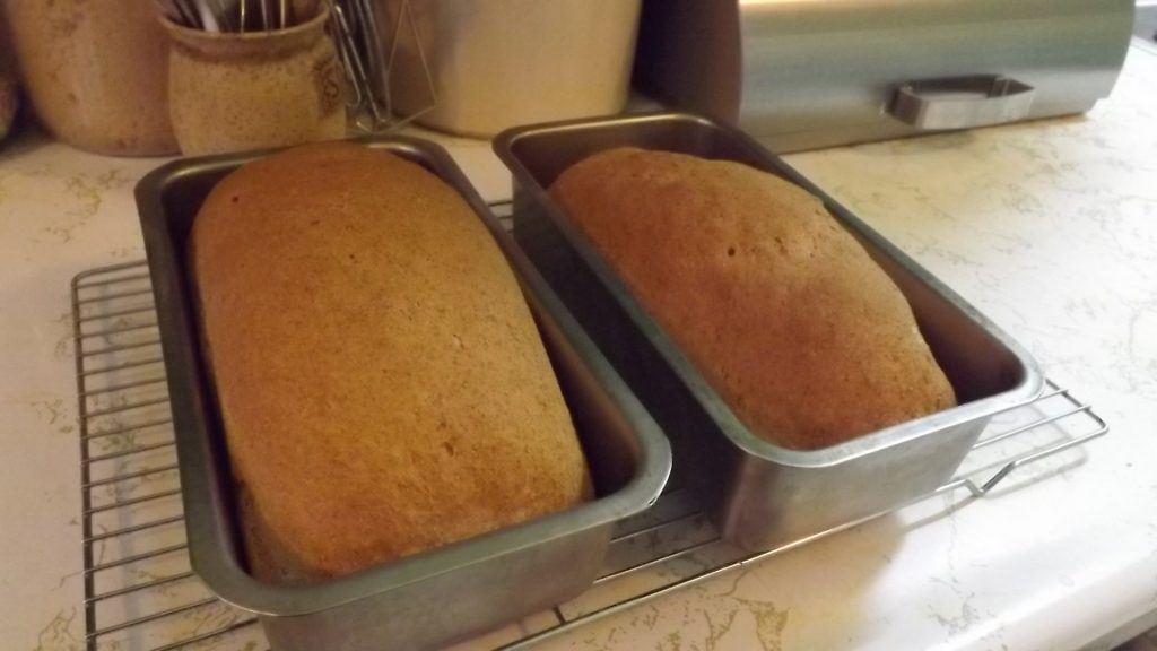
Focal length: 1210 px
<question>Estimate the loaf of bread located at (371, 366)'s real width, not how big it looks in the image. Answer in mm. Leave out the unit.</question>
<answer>127</answer>
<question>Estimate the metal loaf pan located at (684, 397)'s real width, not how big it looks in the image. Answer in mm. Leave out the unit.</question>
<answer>129</answer>
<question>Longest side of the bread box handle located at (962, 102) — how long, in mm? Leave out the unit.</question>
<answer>97</answer>
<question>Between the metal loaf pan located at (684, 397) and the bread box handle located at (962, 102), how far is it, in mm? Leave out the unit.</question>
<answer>391</answer>
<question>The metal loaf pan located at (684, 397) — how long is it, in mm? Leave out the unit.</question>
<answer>237</answer>
